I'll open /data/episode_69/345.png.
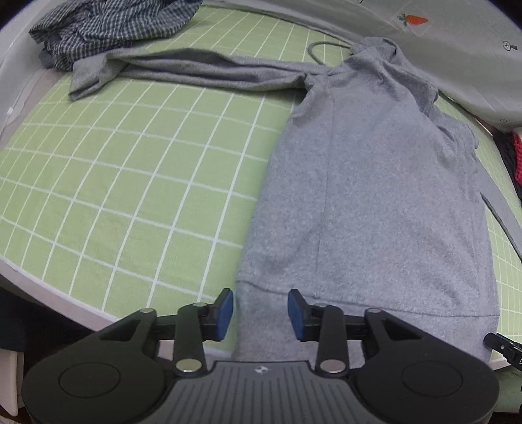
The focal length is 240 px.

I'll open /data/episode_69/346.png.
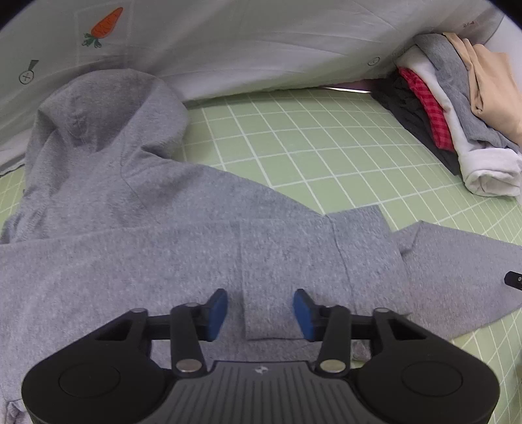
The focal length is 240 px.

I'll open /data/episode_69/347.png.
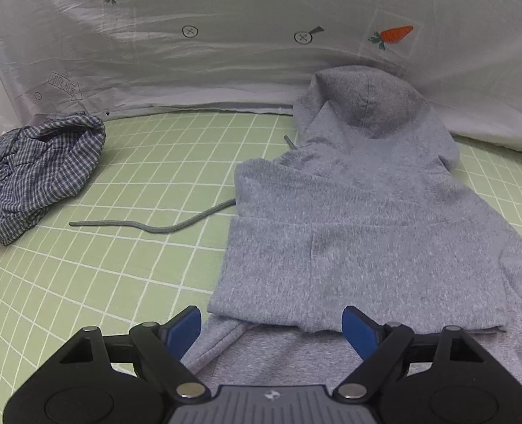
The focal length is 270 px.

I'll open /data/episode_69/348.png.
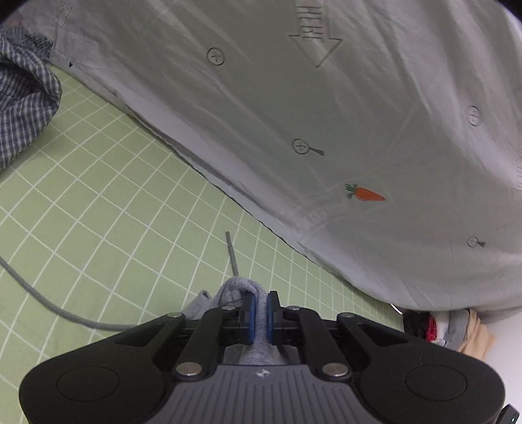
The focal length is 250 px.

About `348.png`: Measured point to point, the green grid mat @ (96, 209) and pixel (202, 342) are twenty-five centimetres apart.
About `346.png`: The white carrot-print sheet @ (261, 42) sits twenty-six centimetres from the camera.
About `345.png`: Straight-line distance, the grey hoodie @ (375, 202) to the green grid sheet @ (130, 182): twenty-five centimetres.
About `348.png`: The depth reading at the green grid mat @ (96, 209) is twenty-four centimetres.
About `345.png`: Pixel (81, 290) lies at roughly seventeen centimetres from the camera.
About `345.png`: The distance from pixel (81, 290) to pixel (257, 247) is sixteen centimetres.
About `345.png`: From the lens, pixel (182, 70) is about twenty-six centimetres away.
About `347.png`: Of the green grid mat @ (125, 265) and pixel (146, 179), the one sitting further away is pixel (146, 179).
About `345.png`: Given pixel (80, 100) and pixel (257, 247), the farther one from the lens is pixel (80, 100).
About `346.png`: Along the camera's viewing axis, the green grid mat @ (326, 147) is twenty-nine centimetres out.
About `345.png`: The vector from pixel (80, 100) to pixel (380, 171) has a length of forty-two centimetres.
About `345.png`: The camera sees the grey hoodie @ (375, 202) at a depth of twenty-four centimetres.
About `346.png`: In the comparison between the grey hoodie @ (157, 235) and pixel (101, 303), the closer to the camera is pixel (101, 303).
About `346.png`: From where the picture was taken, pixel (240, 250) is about nineteen centimetres away.
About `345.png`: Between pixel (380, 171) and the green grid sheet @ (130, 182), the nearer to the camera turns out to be the green grid sheet @ (130, 182).
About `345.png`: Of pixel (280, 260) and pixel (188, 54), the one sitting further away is pixel (188, 54).
